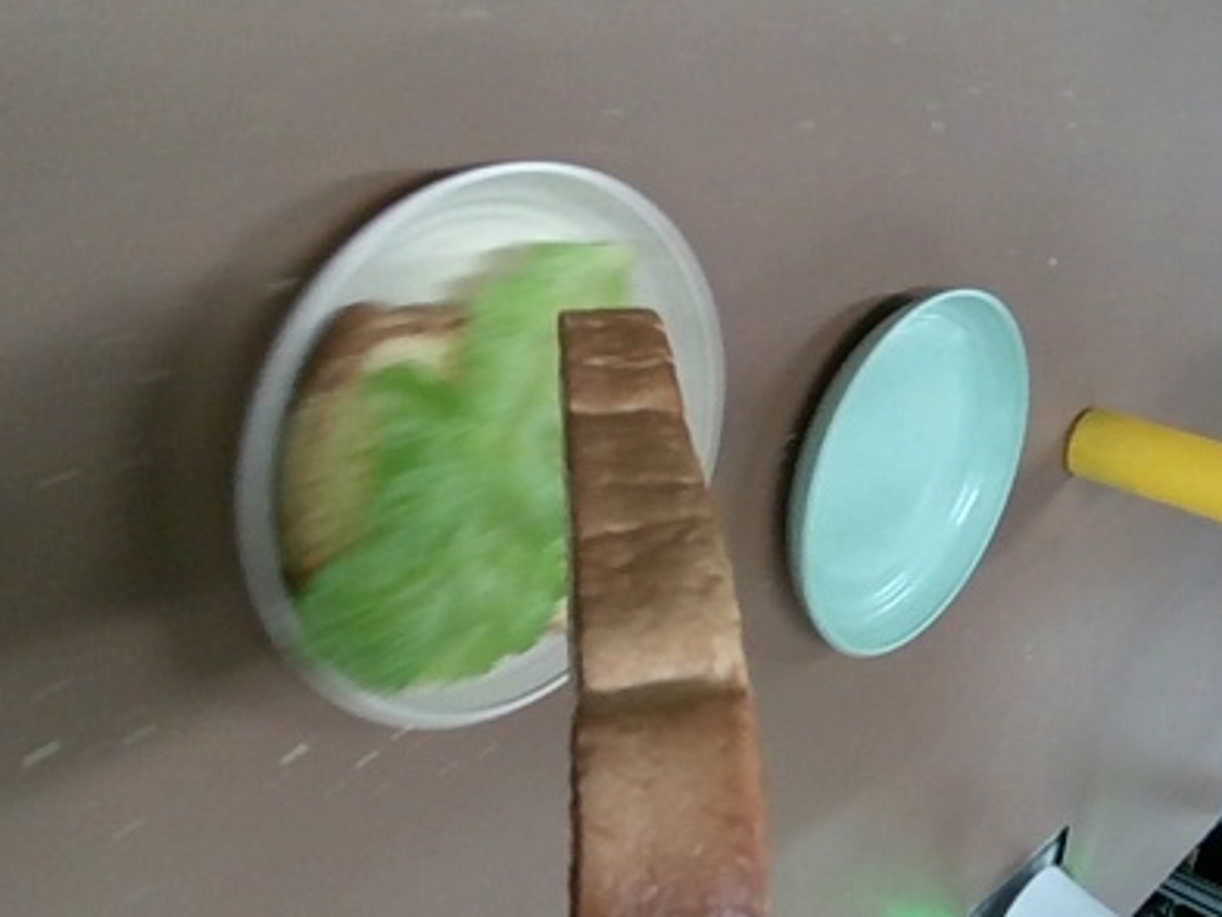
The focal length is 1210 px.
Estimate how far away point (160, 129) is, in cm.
31.9
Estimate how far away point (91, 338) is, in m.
0.325
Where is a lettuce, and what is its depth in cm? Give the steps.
Pixel: (453, 584)
Edges: (406, 685), (530, 247)
Span in pixels = √((530 - 406)² + (685 - 247)²) = 455 px
True span ≈ 15.4 cm
Depth = focal length × true span / span in pixels = 1210 × 15.4 / 455 = 41.0 cm
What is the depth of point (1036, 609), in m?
0.889
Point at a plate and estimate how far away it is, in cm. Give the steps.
Pixel: (914, 431)
Edges: (845, 653), (965, 292)
Span in pixels = √((965 - 845)² + (653 - 292)²) = 380 px
True span ≈ 19.9 cm
Depth = focal length × true span / span in pixels = 1210 × 19.9 / 380 = 63.4 cm
